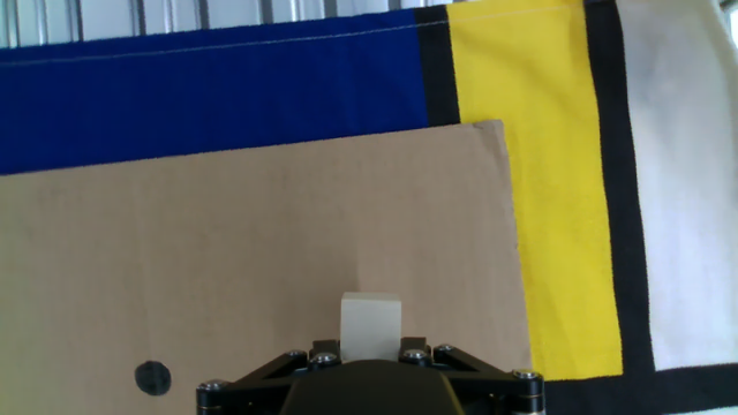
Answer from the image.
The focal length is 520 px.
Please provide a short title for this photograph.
Gripper Holding a Pale Block
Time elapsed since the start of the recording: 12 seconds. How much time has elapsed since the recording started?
12 seconds have elapsed since the recording started.
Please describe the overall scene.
A black gripper holds a pale block above a brown cardboard sheet marked with a dark round spot. The cardboard lies on a fabric with blue, yellow and white panels separated by black bands. A ridged, metallic-looking surface is visible along the top edge.
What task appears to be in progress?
Picking up or placing a block
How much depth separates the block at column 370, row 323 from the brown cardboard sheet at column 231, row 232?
around 147 millimeters
